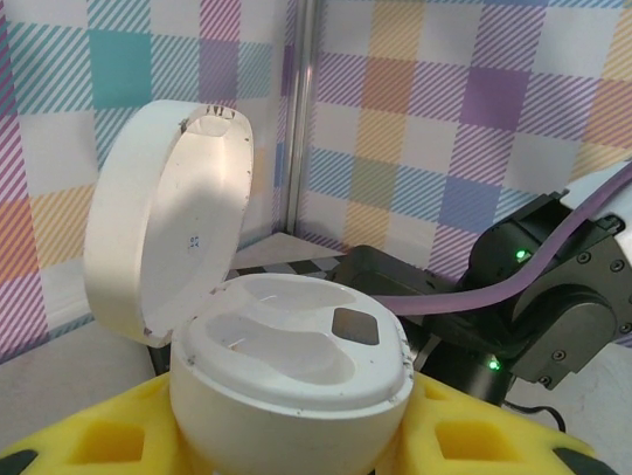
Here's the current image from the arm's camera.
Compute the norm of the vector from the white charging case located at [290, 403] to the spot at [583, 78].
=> approx. 29.6in
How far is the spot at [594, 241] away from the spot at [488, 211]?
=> approx. 22.6in
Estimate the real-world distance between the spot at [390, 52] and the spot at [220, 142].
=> approx. 29.7in
